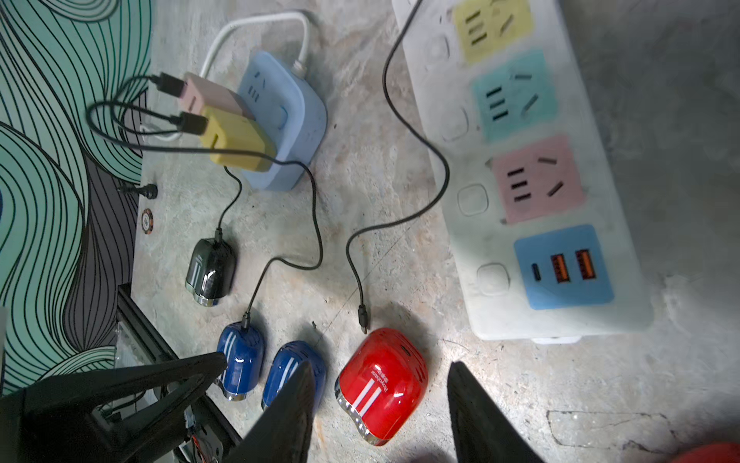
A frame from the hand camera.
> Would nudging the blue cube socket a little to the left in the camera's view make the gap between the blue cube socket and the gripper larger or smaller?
larger
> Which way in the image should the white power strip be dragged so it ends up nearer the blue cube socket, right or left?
left
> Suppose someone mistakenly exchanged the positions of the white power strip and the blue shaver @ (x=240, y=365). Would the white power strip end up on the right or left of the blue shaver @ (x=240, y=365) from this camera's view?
left
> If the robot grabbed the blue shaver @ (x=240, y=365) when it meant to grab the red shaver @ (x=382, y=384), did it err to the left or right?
left
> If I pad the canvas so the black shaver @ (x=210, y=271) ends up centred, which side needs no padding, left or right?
right
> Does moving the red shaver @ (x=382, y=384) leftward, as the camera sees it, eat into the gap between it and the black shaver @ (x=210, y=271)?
yes
